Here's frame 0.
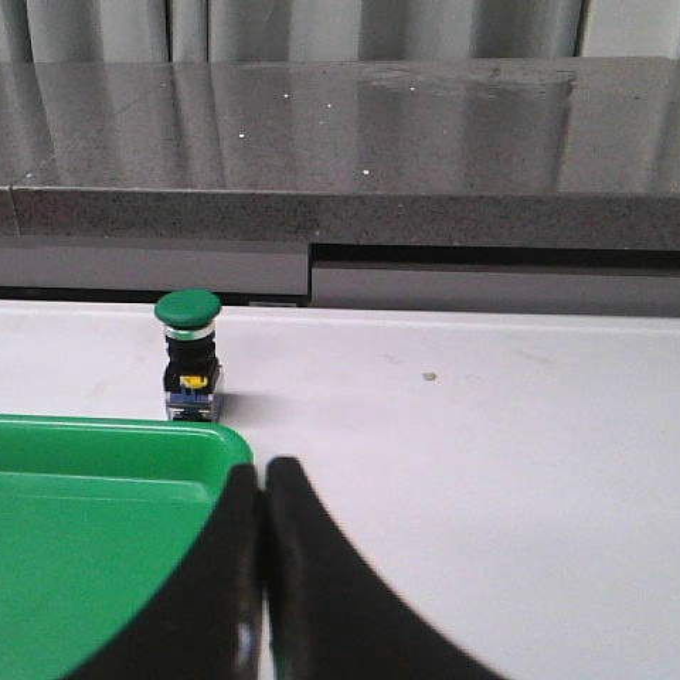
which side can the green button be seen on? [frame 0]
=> left
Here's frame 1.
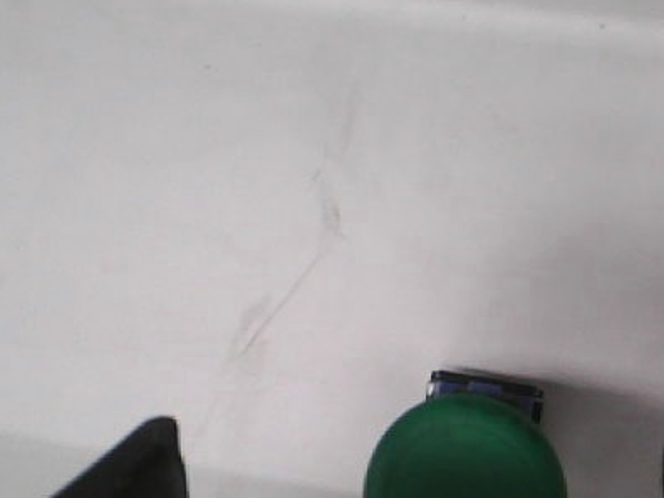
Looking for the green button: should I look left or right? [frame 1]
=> right
